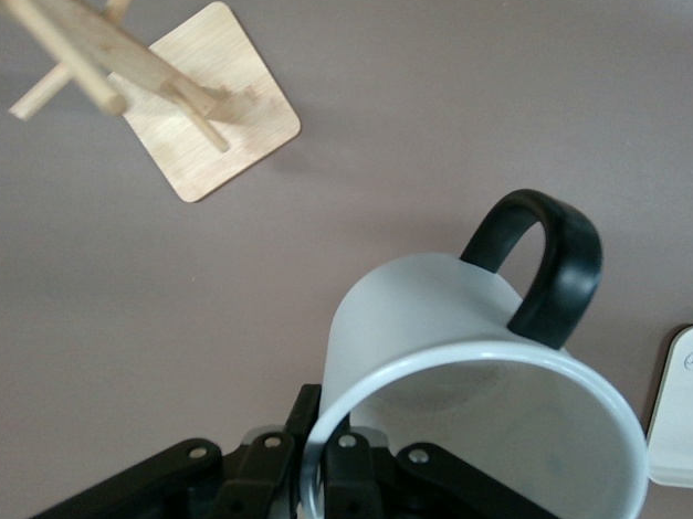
- the mug at (480, 356) z-depth (inches): 4.0
- the spot at pixel (175, 146) z-depth (inches): 18.7
- the spot at pixel (98, 366) z-depth (inches): 20.7
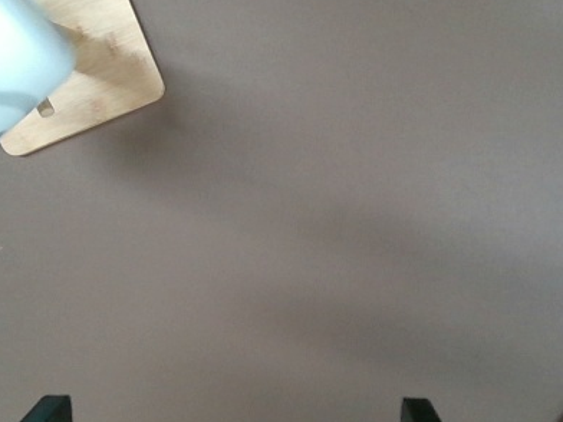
- the spot at pixel (405, 256) z-depth (inches): 21.7
- the spot at pixel (490, 389) z-depth (inches): 22.5
- the spot at pixel (476, 415) z-depth (inches): 22.6
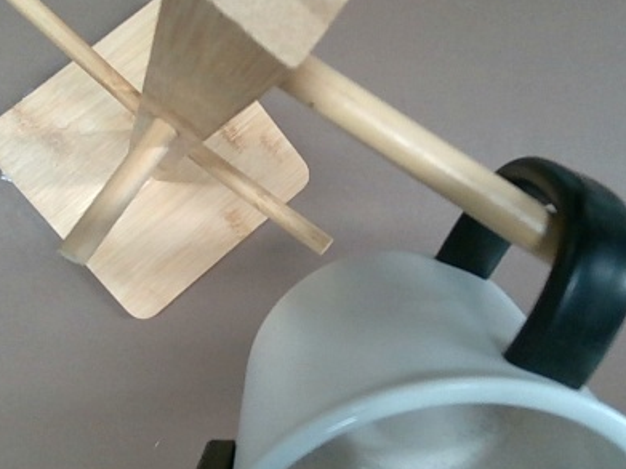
- the rack peg at (399, 143) z-depth (inches): 5.2
- the spot at pixel (469, 277) z-depth (inches): 6.2
- the black handle at (583, 272) z-depth (inches): 4.4
